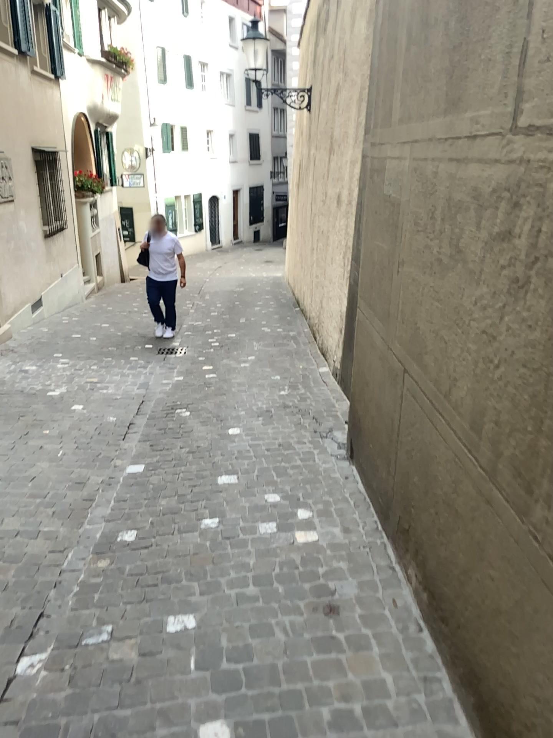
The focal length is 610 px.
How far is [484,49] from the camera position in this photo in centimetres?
173

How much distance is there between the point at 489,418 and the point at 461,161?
2.66 feet

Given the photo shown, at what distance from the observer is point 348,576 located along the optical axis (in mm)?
2561

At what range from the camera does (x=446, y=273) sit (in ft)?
6.73

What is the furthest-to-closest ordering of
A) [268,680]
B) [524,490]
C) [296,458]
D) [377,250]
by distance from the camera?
[296,458]
[377,250]
[268,680]
[524,490]

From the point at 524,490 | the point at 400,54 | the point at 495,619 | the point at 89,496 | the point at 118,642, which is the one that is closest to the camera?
the point at 524,490

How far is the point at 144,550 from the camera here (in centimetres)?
281

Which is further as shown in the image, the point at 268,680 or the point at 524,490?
the point at 268,680

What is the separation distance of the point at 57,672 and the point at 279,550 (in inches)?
41.3

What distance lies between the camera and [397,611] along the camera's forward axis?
232cm

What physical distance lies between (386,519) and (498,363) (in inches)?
60.0

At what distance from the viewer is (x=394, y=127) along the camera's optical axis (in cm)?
280

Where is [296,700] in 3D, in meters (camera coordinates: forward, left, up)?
(1.91, -0.07, -1.06)

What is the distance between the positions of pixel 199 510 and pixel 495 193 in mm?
2205

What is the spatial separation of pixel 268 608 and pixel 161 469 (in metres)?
1.52

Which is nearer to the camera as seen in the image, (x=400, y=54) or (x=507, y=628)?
(x=507, y=628)

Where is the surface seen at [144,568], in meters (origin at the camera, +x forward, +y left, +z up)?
(2.67, 0.57, -0.90)

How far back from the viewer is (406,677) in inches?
78.3

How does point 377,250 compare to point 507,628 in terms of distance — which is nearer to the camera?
point 507,628

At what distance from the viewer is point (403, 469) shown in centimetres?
264

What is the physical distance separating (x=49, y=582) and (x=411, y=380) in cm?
174

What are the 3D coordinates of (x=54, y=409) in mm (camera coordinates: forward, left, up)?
(4859, 1753, -385)

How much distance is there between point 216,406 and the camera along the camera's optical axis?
4875 mm
